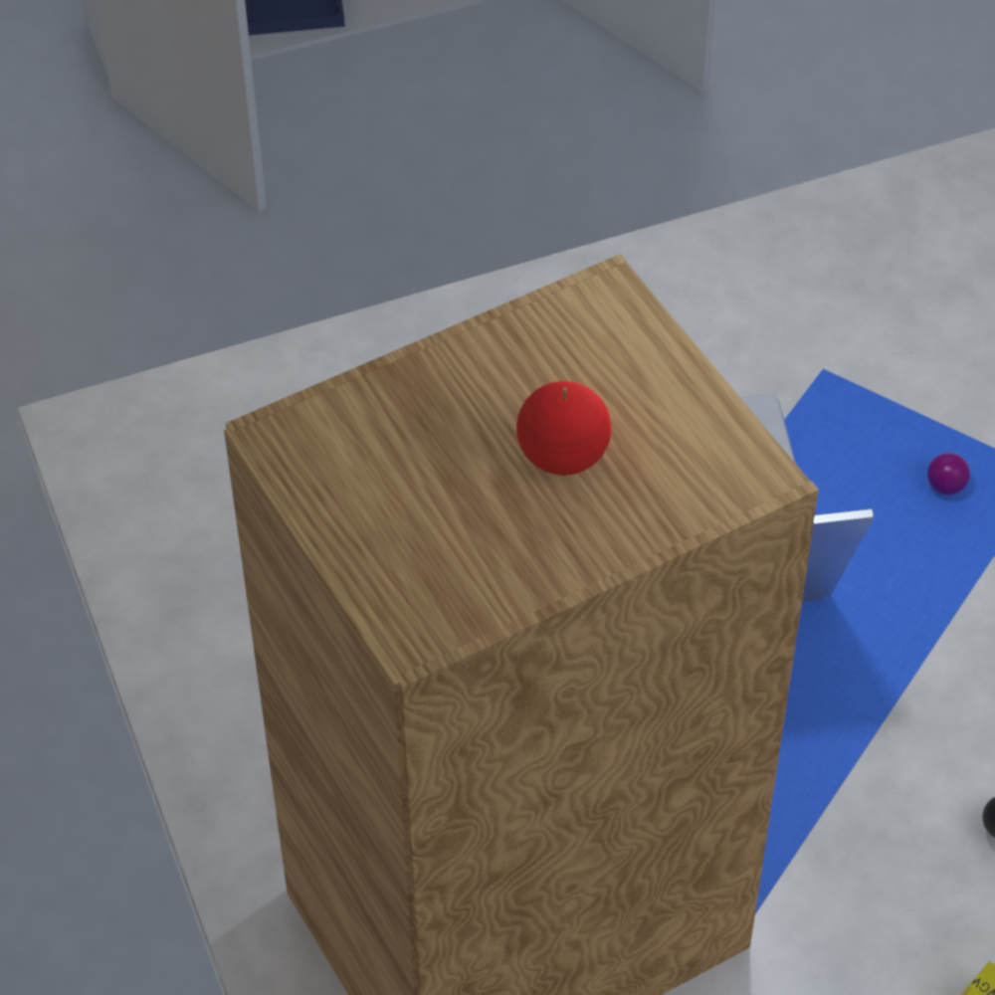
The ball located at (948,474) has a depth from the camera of 2.4m.
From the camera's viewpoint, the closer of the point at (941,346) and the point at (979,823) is the point at (979,823).
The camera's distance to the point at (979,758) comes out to 2.3m.
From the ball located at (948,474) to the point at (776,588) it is 0.7m.
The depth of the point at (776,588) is 1.7m.
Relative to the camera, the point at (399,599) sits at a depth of 1.6m.
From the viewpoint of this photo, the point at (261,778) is 2.2m away.
